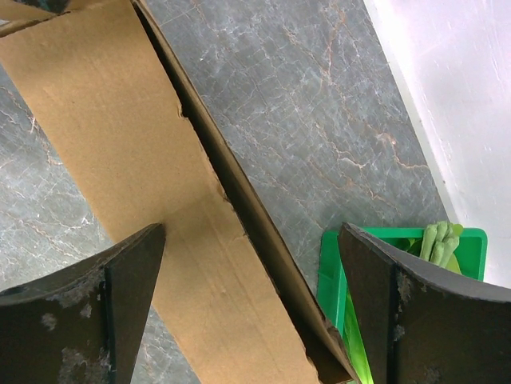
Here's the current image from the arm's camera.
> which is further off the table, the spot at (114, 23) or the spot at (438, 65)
The spot at (114, 23)
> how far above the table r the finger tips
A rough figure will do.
Around 20 centimetres
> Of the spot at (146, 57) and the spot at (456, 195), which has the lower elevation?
The spot at (456, 195)
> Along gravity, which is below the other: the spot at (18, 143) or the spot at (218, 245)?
The spot at (18, 143)
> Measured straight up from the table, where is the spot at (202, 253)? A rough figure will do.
Around 19 centimetres
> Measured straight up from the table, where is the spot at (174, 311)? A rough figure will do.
Around 18 centimetres
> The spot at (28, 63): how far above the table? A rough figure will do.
Around 18 centimetres
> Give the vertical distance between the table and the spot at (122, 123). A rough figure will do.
Around 18 centimetres
